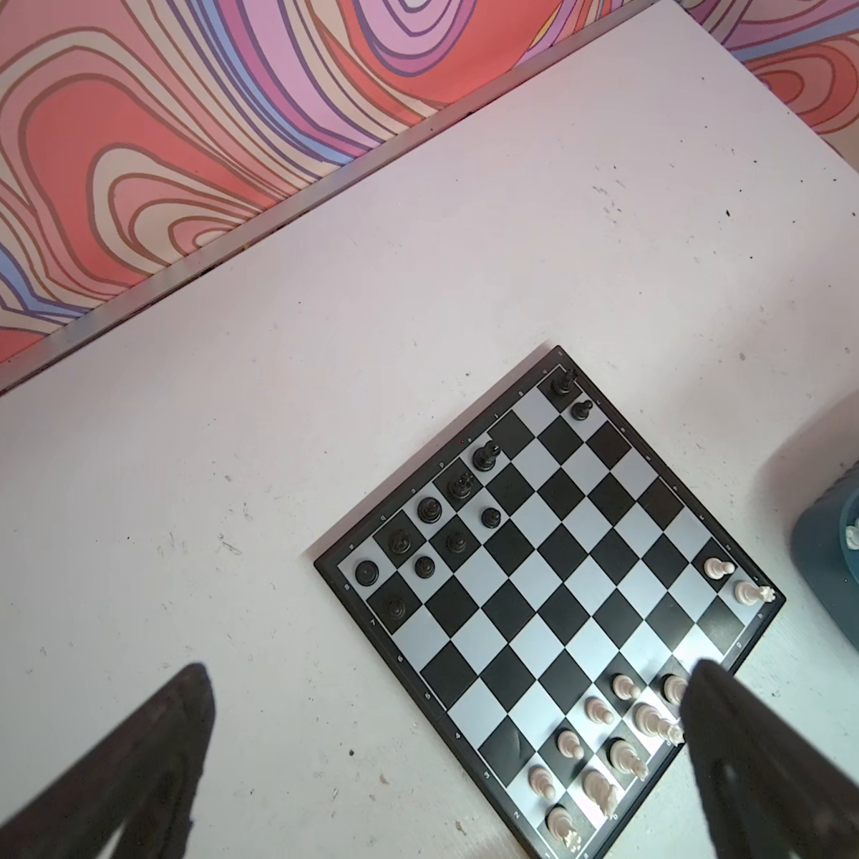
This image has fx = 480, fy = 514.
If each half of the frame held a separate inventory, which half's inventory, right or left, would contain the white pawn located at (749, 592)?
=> Right.
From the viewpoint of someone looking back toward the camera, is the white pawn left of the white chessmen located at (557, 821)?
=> Yes.
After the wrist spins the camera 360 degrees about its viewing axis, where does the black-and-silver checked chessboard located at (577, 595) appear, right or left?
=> Right.
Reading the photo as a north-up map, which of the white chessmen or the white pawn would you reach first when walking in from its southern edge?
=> The white chessmen.
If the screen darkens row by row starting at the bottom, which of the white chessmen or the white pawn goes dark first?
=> The white chessmen.
